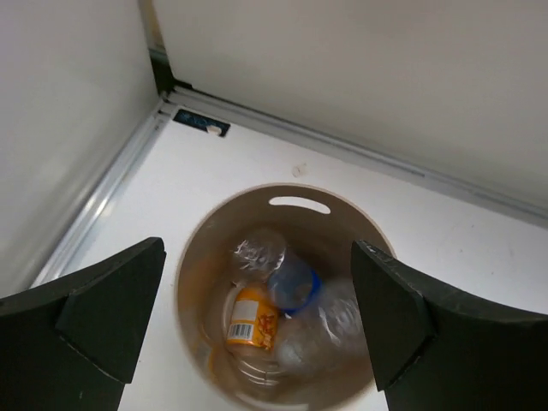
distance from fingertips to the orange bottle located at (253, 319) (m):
0.254
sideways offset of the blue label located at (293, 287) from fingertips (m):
0.034 to the right
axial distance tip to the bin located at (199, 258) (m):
0.080
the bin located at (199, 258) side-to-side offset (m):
0.059 to the left
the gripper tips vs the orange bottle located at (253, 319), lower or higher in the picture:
higher
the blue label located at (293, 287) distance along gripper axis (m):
0.092
